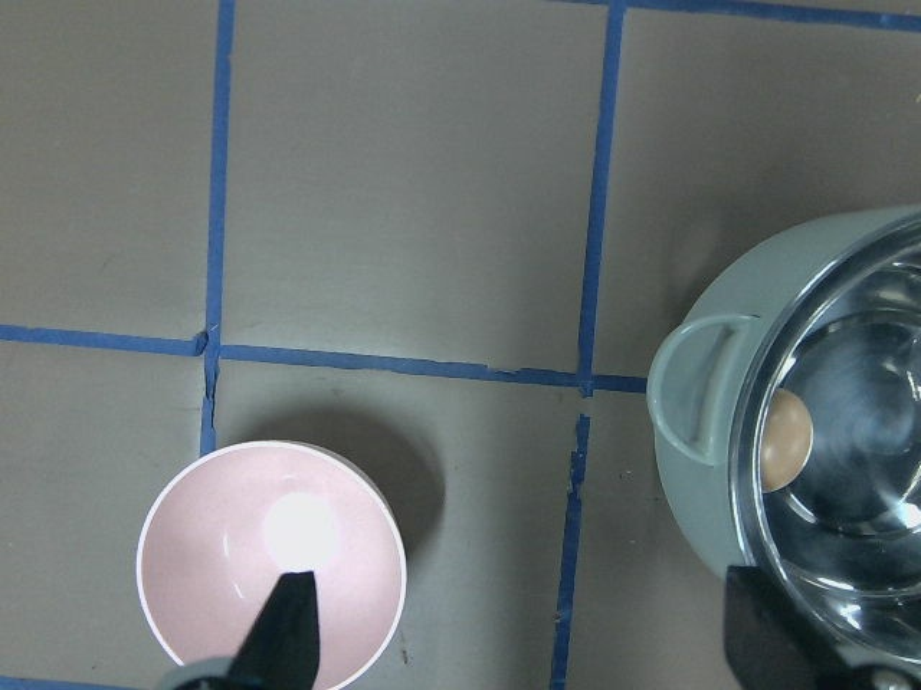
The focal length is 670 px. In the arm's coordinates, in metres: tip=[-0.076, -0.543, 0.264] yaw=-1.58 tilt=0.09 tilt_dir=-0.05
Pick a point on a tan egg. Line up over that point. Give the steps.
Tan egg: at (785, 442)
Going straight down, the gripper lands at: (486, 426)
Error right in the picture ≈ 0.154 m
Error up in the picture ≈ -0.001 m
Picture right, in the arm's axes = (cos(yaw), sin(yaw)) = (cos(-1.58), sin(-1.58)) = (-0.009, -1.000)
Picture up, in the arm's axes = (-sin(yaw), cos(yaw)) = (1.000, -0.009)
Move = error right × picture right + error up × picture up = 0.154 × (-0.009, -1.000) + (-0.001) × (1.000, -0.009) = (-0.002, -0.154) m
Goal = tip + move = (-0.076, -0.543) + (-0.002, -0.154) = (-0.078, -0.697) m
Length of the move = √((-0.002)² + (-0.154)²) = 0.154 m
Already lined up (within 0.02 m)? 0.154 ≥ 0.02, so no
